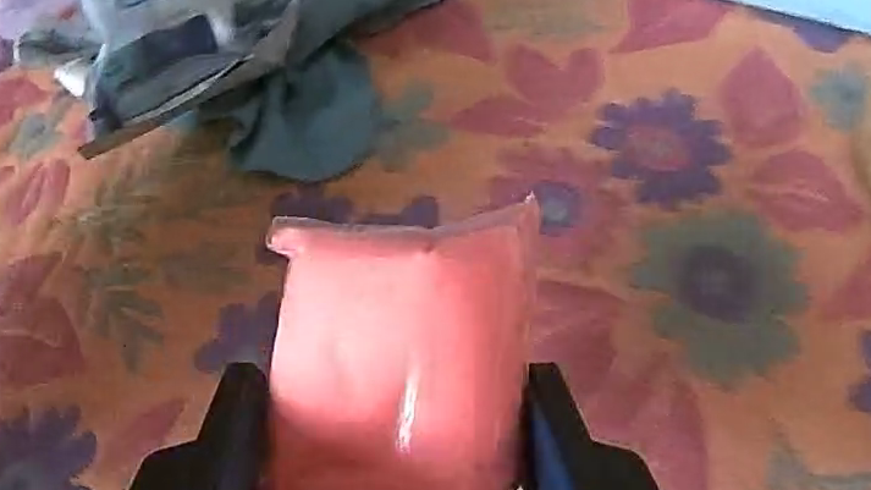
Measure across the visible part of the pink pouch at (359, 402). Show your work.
Actual size ≈ 3.9 cm
Edge pixels: (271, 405), (523, 399)
Size in the image = sqrt((523 - 271)^2 + (405 - 399)^2) = 252 px
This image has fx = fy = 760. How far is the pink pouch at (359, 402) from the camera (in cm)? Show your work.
Depth = focal length * actual size / size in the image = 760 * 3.9 / 252 = 11.8 cm
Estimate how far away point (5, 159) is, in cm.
25.9
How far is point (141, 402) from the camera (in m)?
0.18
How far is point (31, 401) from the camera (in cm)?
18.6
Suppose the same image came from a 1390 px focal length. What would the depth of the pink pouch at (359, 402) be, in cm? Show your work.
Depth = focal length * actual size / size in the image = 1390 * 3.9 / 252 = 21.5 cm
